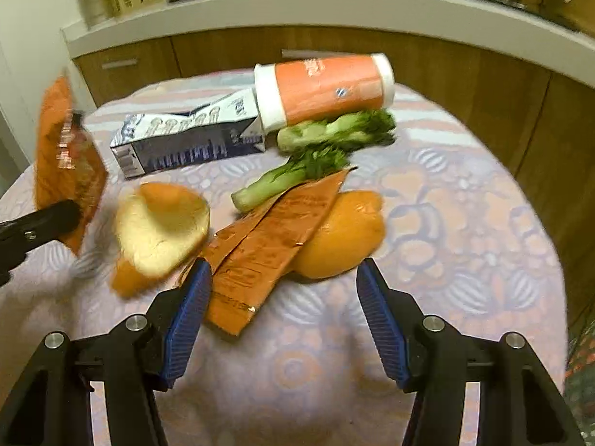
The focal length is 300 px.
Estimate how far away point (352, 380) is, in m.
0.122
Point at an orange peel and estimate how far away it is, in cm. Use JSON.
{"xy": [340, 241], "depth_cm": 15.1}
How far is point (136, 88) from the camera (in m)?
0.580
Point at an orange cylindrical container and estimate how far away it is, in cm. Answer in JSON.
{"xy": [325, 92], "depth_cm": 22.8}
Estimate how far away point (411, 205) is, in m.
0.188
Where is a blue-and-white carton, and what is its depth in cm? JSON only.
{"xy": [186, 145], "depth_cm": 23.3}
